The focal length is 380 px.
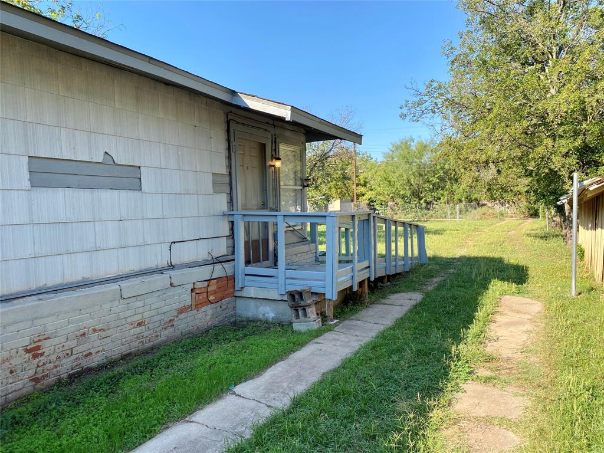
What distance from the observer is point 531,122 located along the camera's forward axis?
8945mm

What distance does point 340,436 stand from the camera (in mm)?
2451

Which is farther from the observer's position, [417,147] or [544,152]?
[417,147]

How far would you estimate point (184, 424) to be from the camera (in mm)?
2703

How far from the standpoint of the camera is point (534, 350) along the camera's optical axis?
13.0ft

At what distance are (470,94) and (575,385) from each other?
992 centimetres

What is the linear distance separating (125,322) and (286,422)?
231 cm

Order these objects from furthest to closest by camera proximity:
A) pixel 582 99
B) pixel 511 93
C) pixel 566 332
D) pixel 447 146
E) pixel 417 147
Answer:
pixel 417 147, pixel 447 146, pixel 511 93, pixel 582 99, pixel 566 332

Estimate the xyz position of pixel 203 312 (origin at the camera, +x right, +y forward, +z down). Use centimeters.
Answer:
(-132, 502, 115)

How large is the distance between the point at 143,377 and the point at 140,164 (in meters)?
2.28

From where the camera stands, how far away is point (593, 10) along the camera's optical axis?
8.95 m

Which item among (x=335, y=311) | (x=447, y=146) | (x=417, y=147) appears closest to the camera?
(x=335, y=311)

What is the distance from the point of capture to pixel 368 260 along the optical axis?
6199mm

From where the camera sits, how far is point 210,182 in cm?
527

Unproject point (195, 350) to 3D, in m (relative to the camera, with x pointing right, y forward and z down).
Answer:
(-1.21, 4.28, 1.41)

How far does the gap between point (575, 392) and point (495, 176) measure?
36.1 feet

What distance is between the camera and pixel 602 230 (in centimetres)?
681

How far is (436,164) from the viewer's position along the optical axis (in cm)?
3488

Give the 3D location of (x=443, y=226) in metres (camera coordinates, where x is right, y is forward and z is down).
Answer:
(8.80, 23.30, -0.02)

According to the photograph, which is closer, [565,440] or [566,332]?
[565,440]

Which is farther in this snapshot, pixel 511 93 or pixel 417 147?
pixel 417 147

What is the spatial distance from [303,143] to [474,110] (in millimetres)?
5882

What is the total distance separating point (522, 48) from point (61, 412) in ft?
42.1
